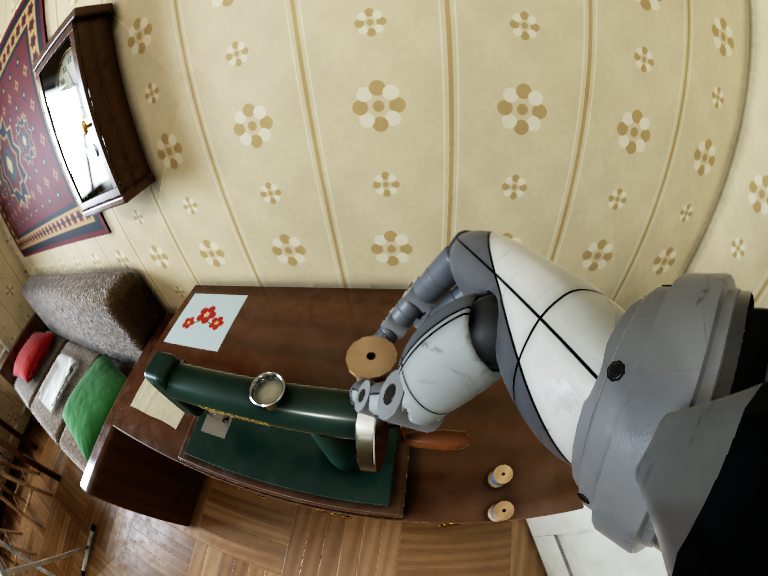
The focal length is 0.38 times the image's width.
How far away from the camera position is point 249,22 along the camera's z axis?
343 millimetres

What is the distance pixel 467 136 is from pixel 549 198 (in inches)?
8.62

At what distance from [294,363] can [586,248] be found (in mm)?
729

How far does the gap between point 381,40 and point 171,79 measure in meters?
0.462

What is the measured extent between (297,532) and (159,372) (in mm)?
1017

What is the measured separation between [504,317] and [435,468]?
1.496ft

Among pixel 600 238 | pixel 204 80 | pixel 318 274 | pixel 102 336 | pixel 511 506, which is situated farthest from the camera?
pixel 102 336

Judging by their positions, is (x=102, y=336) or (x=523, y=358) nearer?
(x=523, y=358)

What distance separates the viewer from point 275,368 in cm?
59.7

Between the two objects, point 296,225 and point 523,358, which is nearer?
point 523,358

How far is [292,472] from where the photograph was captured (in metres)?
0.385

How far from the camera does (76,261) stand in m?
0.885

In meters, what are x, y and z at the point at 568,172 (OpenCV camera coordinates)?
(0.371, -0.232, 0.482)

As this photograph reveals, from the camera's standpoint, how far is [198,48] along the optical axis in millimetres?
369

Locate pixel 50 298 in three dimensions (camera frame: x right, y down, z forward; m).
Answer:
(-1.747, 0.055, 0.824)

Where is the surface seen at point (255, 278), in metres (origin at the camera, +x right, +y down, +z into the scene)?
(-0.370, -0.027, 0.795)

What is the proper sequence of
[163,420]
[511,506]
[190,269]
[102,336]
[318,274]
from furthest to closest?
[102,336], [190,269], [318,274], [163,420], [511,506]

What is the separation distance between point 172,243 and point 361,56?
74.7 cm

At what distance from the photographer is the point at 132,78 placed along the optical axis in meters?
0.388

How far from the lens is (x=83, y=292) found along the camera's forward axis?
750 mm

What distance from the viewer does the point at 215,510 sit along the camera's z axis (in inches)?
35.11

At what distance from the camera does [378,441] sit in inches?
10.34

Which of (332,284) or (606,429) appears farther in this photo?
(332,284)
